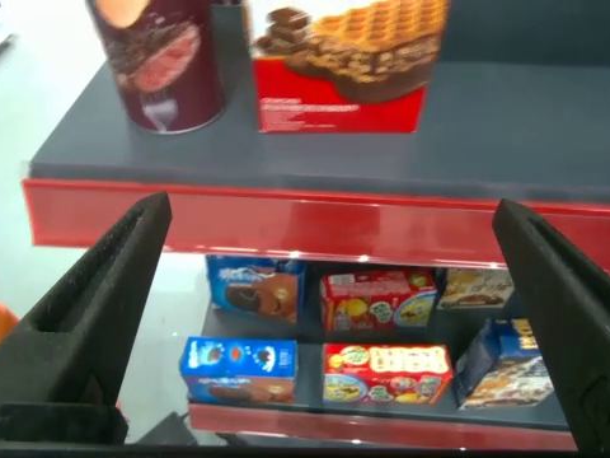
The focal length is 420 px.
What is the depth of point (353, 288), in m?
0.557
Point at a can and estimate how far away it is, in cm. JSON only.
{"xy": [153, 31], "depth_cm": 20.7}
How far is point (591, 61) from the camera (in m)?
0.307
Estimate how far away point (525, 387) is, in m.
0.491
